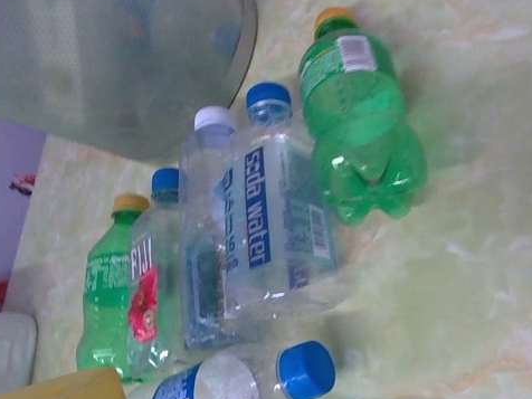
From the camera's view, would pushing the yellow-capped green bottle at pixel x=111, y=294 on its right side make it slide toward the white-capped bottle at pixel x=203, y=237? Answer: no
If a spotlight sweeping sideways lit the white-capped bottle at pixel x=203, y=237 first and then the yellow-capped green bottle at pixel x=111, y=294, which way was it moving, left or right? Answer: left
